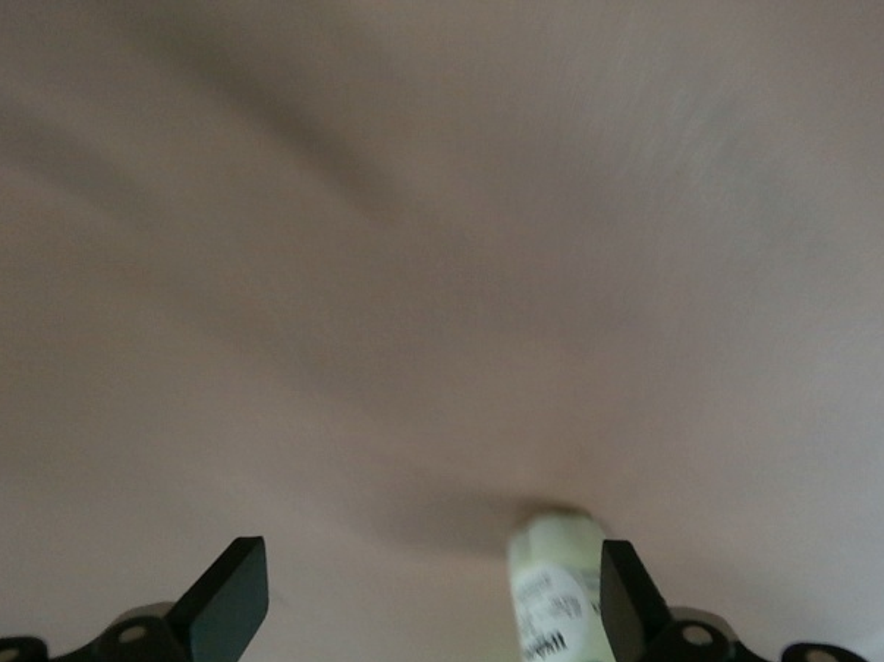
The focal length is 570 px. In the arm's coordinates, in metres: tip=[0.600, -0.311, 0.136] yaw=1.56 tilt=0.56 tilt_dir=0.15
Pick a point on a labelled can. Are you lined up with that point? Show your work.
Labelled can: at (554, 552)
Where the gripper would land: (415, 311)
Offset right in the image ≈ 0.076 m
Offset up in the image ≈ -0.177 m
Image right, in the arm's axes = (cos(yaw), sin(yaw)) = (cos(1.56), sin(1.56)) = (0.011, 1.000)
Image up, in the arm's axes = (-sin(yaw), cos(yaw)) = (-1.000, 0.011)
Move = offset right * image right + offset up * image up = 0.076 * (0.011, 1.000) + (-0.177) * (-1.000, 0.011) = (0.178, 0.074) m
New position = tip + move = (0.600, -0.311) + (0.178, 0.074) = (0.778, -0.237) m
Length of the move = sqrt(0.178^2 + 0.074^2) = 0.193 m
Lined up (within 0.02 m)? 0.193 >= 0.02, so no
